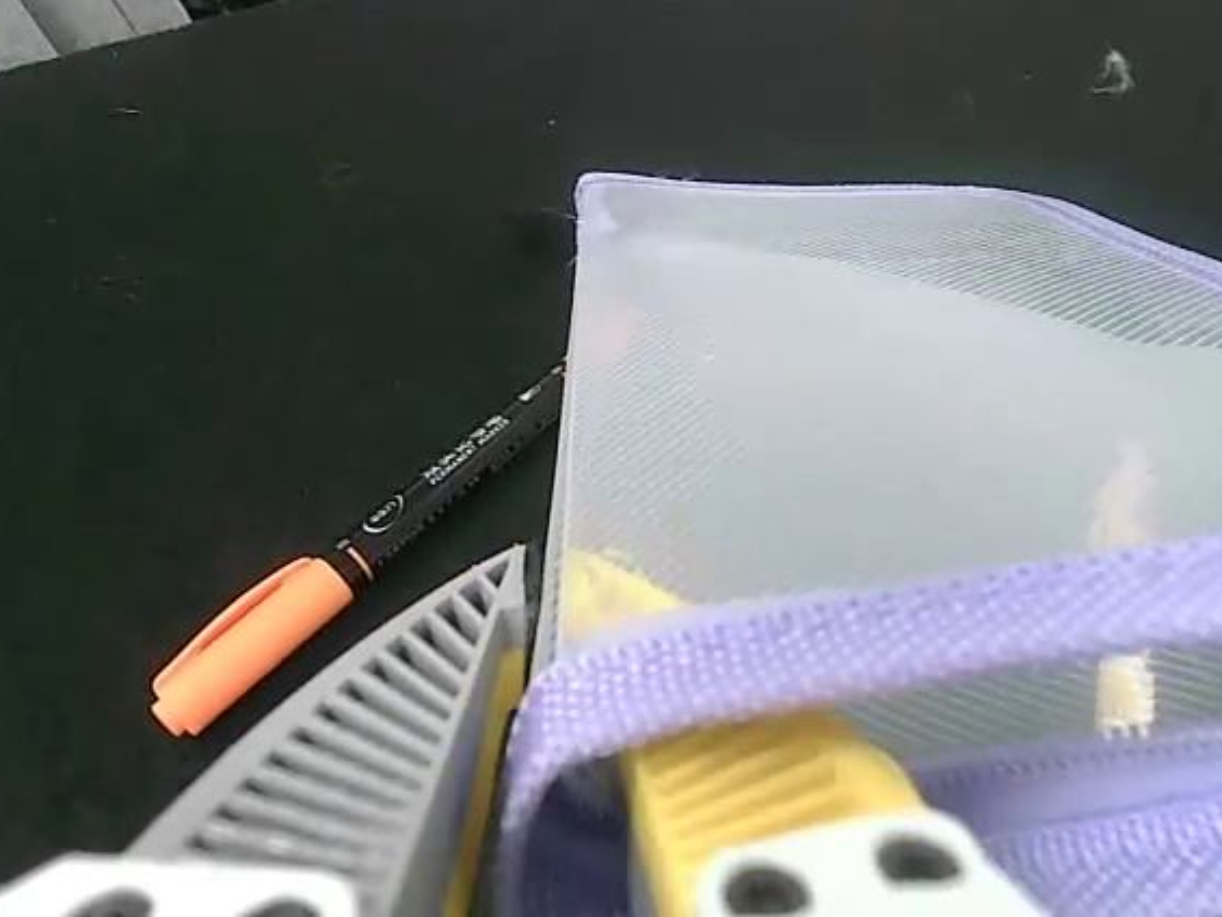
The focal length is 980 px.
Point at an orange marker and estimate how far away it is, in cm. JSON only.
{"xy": [303, 593], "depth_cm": 20.5}
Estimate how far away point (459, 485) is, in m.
0.231
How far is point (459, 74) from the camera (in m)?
0.331
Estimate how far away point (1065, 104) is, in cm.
33.0
